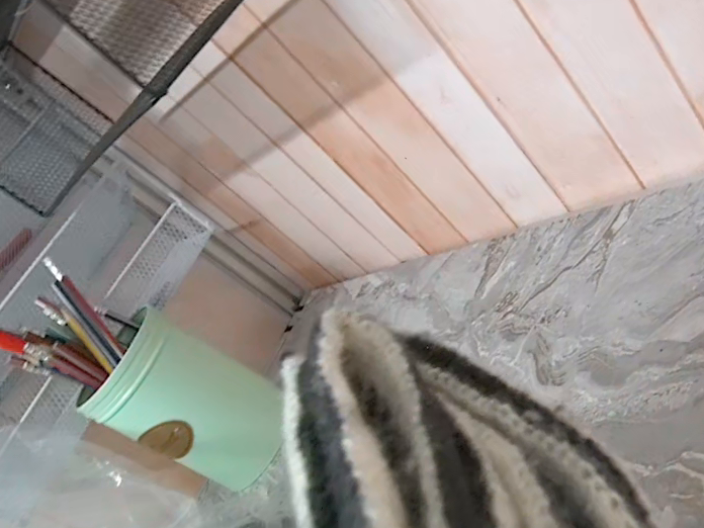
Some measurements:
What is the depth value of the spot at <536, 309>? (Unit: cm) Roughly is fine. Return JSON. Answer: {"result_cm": 49}
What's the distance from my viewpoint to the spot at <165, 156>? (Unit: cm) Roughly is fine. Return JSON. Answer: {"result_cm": 83}
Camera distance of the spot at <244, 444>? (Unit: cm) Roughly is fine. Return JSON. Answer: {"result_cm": 67}
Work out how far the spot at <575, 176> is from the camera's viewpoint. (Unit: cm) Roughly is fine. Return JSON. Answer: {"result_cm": 54}
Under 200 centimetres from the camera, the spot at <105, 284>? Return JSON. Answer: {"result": true}
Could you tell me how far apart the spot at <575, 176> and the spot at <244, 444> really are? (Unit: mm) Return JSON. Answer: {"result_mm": 381}
